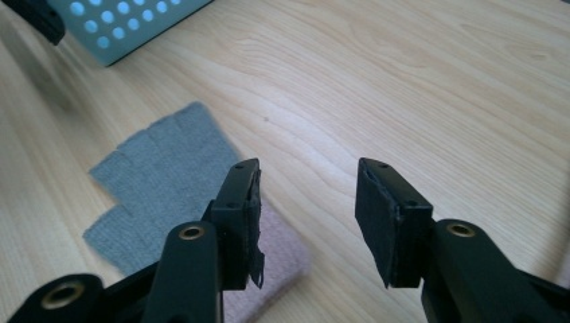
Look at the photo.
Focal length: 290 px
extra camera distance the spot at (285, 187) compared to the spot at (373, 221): 106 millimetres
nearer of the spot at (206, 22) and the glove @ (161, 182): the glove @ (161, 182)
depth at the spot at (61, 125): 238 millimetres
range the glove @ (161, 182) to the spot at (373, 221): 159 millimetres
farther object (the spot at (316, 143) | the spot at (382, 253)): the spot at (316, 143)
